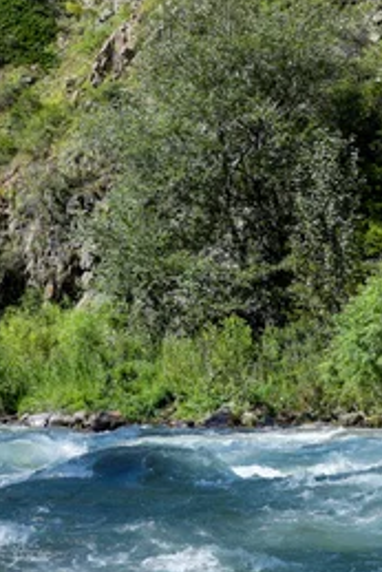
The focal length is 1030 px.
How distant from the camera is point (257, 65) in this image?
32052 millimetres

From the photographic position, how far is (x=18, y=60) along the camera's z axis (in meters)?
53.6

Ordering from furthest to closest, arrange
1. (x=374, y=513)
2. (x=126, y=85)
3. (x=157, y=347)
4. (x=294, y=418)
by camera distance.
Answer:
(x=126, y=85), (x=157, y=347), (x=294, y=418), (x=374, y=513)

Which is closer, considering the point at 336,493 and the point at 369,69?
the point at 336,493

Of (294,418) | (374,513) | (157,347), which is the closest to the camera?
(374,513)

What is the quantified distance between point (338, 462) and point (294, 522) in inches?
175

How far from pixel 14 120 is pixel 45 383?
2054 centimetres

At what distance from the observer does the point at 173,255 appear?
30043 millimetres

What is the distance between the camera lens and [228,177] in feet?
102

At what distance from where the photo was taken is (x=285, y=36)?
107ft

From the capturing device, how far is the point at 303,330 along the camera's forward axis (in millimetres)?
27498

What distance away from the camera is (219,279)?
1155 inches

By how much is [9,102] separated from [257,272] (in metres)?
25.3

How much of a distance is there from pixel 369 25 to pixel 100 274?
51.4ft

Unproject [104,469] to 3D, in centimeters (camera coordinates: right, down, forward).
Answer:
(-143, 305, 1802)

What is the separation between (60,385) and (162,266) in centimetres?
462

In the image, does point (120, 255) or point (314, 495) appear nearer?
point (314, 495)

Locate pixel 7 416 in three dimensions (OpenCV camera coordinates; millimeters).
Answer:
(-5267, 3693, 30866)

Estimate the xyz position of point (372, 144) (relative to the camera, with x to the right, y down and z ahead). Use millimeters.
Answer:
(5910, -4595, 33018)

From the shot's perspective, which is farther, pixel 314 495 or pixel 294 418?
pixel 294 418

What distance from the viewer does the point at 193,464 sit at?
18.0 metres

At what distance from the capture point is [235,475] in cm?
1680

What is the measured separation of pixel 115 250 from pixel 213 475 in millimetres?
14551
